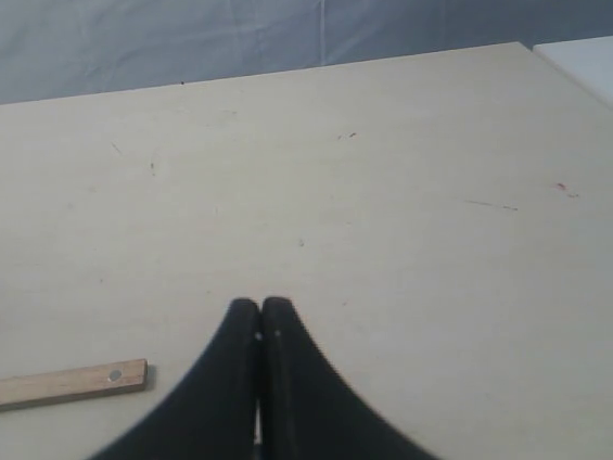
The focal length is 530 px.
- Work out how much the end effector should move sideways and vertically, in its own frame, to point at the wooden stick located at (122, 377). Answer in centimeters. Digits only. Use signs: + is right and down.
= (-8.3, 14.2)
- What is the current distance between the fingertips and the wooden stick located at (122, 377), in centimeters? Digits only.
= 23.3
